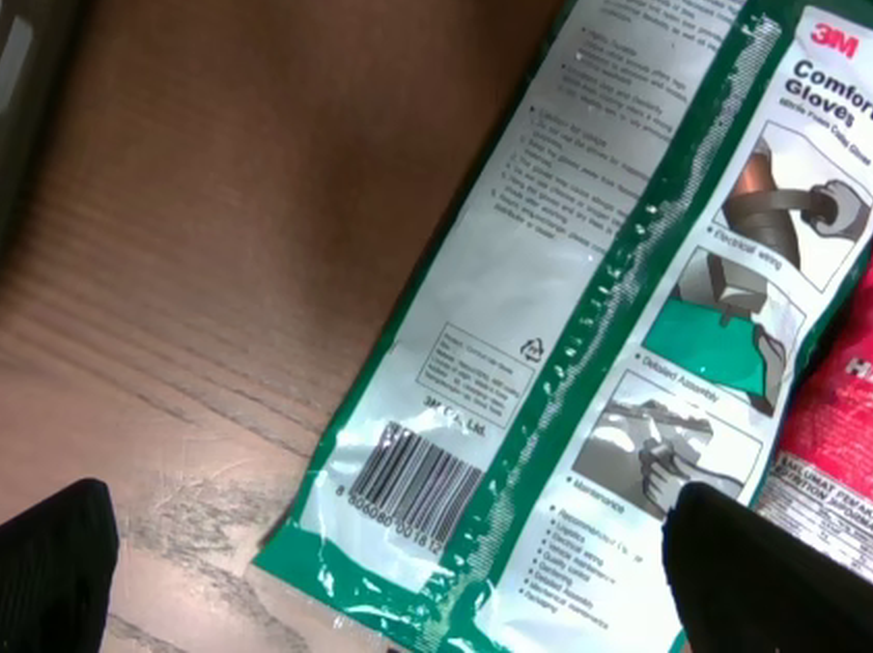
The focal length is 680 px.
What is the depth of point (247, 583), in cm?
23.3
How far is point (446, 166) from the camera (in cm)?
23.6
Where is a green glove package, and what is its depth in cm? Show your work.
Position in the image: (766, 50)
Endpoints: (467, 189), (800, 372)
Span in pixels = √((800 − 467)² + (372 − 189)²) = 380 px
Actual span ≈ 12.7 cm
Depth = focal length × actual span ÷ span in pixels = 680 × 12.7 ÷ 380 = 22.7 cm
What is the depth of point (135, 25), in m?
0.232
